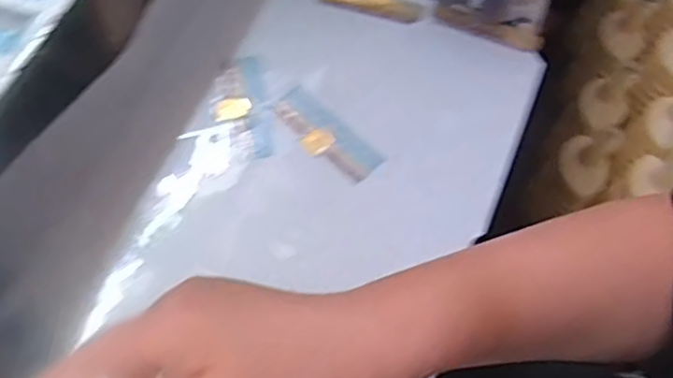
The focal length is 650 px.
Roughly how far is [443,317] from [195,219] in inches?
9.60

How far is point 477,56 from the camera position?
1.747ft

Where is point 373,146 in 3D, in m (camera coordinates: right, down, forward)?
(0.028, -0.032, 0.495)

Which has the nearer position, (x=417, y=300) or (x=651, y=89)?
(x=417, y=300)

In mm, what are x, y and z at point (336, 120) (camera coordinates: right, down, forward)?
(0, -53, 504)

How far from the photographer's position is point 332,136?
499mm

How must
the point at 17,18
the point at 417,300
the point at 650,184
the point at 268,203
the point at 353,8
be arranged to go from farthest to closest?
the point at 650,184 → the point at 353,8 → the point at 268,203 → the point at 17,18 → the point at 417,300

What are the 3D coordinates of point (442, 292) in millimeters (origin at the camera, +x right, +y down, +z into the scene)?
(48, 46, 294)

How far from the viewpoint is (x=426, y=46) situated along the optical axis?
1.758 ft

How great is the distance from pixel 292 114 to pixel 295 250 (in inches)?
4.39

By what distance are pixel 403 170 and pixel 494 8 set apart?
0.593ft

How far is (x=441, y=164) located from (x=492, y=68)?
0.097 metres

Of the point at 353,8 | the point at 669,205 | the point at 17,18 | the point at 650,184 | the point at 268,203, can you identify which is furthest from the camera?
the point at 650,184

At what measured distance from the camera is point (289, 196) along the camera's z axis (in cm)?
47.6

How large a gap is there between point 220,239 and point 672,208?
0.288 metres

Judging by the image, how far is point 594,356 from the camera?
0.341 meters

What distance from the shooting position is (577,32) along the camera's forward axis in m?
1.135

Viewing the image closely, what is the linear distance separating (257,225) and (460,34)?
233mm

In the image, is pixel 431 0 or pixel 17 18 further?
pixel 431 0

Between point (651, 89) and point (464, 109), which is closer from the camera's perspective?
point (464, 109)

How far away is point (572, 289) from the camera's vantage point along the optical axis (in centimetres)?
29.7

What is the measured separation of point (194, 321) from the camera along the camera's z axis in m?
0.267

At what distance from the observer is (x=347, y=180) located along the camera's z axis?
1.577ft
